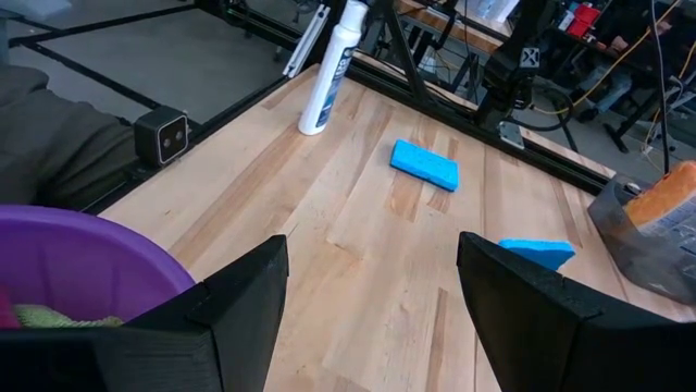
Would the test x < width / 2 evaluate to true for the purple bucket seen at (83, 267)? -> Yes.
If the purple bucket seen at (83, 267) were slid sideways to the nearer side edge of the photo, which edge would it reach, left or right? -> Left.
